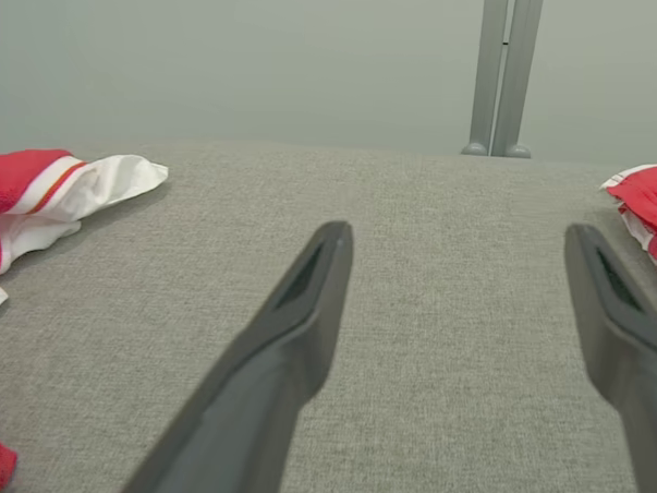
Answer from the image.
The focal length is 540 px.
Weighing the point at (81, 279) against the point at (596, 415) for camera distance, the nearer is the point at (596, 415).
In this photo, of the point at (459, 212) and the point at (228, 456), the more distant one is the point at (459, 212).
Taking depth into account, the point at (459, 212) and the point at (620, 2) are 50.5 cm apart.
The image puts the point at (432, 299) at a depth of 28.5 cm.
